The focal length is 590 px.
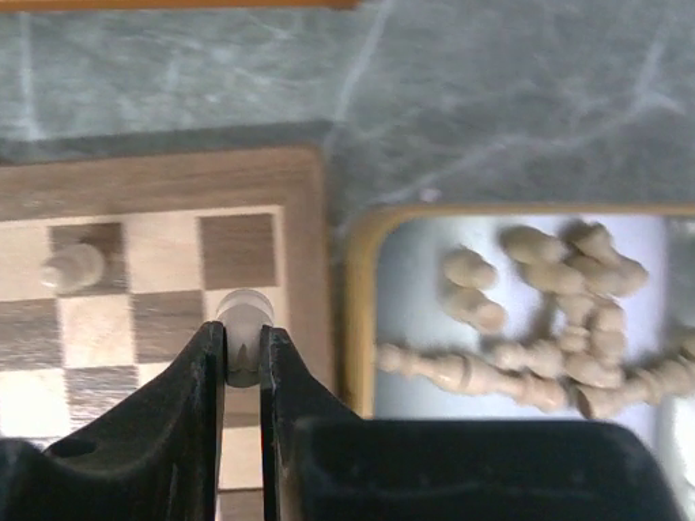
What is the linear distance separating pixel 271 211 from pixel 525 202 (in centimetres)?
11.7

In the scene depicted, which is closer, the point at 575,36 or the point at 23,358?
the point at 23,358

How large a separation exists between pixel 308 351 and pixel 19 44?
18.2 centimetres

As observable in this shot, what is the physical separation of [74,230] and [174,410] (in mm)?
170

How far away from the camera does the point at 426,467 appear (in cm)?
3.4

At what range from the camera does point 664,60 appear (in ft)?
0.913

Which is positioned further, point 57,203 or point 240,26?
point 240,26

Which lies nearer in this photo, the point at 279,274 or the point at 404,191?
the point at 279,274

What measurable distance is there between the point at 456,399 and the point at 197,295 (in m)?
0.130

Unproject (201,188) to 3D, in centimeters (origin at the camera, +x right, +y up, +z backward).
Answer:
(-5.9, 2.9, -23.4)

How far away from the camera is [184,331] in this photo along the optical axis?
0.239 m

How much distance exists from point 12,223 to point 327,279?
5.16 inches

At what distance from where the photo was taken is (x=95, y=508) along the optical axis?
0.150ft

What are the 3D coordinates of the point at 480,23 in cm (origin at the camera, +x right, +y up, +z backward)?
(5.7, 10.3, -26.5)

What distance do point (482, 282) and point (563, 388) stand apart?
0.227 ft

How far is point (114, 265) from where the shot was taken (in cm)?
23.3

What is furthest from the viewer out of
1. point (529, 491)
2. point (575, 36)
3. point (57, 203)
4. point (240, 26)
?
point (575, 36)

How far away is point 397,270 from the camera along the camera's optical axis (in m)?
0.271

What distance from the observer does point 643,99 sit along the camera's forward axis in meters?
0.279

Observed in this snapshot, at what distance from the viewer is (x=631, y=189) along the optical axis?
0.284 meters

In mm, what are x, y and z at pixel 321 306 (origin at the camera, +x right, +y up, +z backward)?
(-11, -19, -245)

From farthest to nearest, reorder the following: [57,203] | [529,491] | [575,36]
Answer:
[575,36], [57,203], [529,491]

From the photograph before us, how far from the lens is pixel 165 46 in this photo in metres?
0.248
